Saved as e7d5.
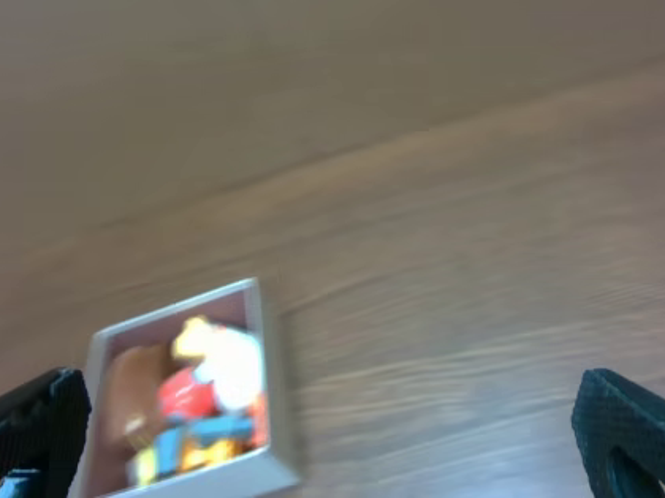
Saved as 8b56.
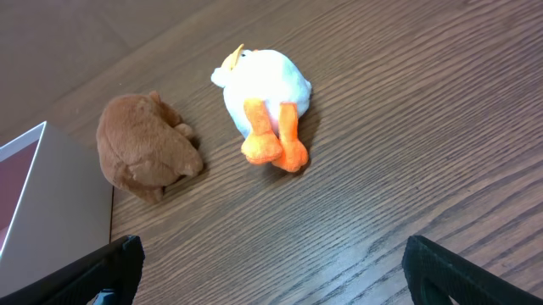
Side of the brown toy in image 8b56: left.
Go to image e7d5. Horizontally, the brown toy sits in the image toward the left.
